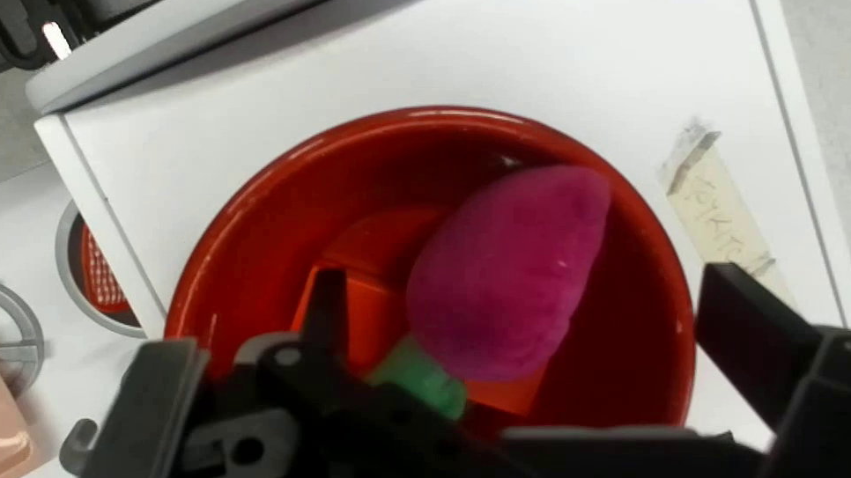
The true width of the beetroot plushie is 4.7 centimeters.
Looking at the red bowl and the beetroot plushie, what sits nearer the lens is the beetroot plushie.
Measured along its longest side, the beetroot plushie is about 6.7 centimeters.
